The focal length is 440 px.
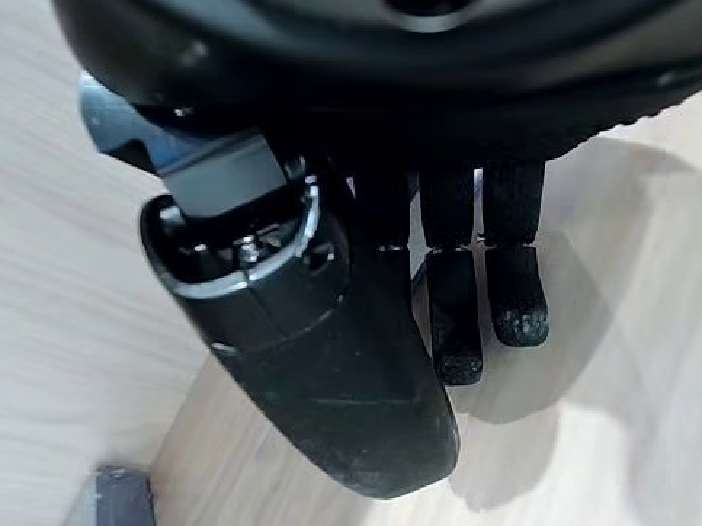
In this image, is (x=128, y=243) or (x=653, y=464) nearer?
(x=653, y=464)

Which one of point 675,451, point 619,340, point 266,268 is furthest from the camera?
point 619,340

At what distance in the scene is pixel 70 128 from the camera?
310 millimetres

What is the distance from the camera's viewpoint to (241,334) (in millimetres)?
65

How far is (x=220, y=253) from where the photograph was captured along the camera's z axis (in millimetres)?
66

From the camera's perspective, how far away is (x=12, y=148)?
11.68 inches

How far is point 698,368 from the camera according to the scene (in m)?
0.10

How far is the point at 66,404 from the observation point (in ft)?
1.05

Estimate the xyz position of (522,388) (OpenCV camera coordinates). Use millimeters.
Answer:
(54, 40, 133)

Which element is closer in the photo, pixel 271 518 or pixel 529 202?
pixel 529 202

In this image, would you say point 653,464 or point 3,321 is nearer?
point 653,464

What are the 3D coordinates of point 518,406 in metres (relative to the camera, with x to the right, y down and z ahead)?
(0.052, 0.045, 0.132)

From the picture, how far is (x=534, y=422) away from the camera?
4.91 inches

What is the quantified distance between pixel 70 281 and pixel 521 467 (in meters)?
0.31

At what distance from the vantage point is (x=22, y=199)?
0.30 m

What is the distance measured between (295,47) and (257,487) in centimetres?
23.8

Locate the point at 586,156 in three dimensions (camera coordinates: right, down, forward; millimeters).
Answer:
(83, -38, 153)

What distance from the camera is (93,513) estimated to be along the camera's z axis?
0.969ft

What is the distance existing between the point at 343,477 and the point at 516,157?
0.237 feet

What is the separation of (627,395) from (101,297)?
1.075 feet

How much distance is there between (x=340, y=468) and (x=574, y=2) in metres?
0.08

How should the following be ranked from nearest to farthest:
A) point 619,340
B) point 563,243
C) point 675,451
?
point 675,451 < point 619,340 < point 563,243

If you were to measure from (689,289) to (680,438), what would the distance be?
0.122 feet
